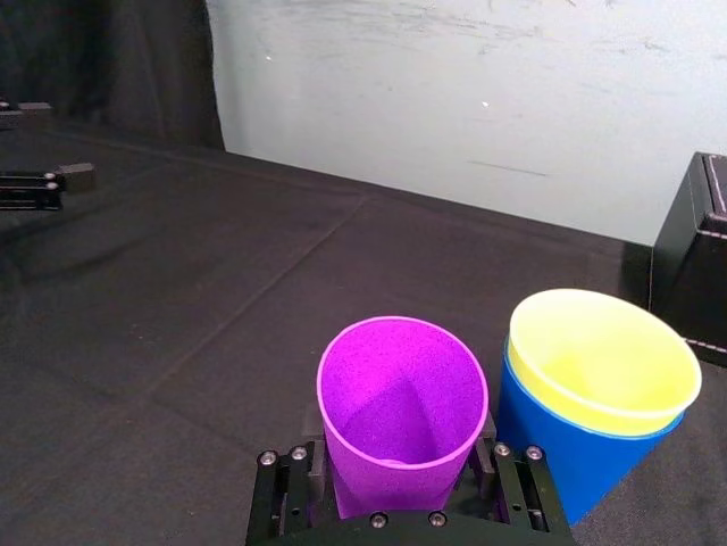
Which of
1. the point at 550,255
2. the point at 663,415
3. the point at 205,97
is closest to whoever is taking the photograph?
the point at 663,415

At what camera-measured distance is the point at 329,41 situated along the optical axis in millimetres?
720

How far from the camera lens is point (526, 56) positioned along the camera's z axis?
59.7 centimetres

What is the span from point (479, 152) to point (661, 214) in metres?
0.27

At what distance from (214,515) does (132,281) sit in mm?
212

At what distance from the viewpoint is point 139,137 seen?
24.91 inches

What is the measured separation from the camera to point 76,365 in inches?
10.64

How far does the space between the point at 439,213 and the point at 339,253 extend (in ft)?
0.40

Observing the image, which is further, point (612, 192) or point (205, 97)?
point (205, 97)

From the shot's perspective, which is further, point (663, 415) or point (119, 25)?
point (119, 25)

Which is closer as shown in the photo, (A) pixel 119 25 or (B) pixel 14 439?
(B) pixel 14 439

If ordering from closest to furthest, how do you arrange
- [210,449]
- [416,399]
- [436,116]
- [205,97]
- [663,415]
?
[663,415] → [416,399] → [210,449] → [436,116] → [205,97]

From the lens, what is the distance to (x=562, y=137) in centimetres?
62.5

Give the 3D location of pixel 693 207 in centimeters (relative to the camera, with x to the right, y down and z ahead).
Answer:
(20.2, -4.5, 27.6)

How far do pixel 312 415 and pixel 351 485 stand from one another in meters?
0.03

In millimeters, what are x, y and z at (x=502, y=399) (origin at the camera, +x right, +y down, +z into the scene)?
(54, 48, 178)

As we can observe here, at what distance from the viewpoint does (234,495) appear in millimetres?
206

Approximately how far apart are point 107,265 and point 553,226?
1.313 ft

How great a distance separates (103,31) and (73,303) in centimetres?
59.3

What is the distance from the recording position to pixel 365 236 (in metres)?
0.41

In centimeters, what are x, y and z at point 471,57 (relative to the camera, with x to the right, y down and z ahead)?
(14.7, -31.6, 63.0)

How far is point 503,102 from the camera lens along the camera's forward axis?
2.099ft

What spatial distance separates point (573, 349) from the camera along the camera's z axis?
19.4 centimetres
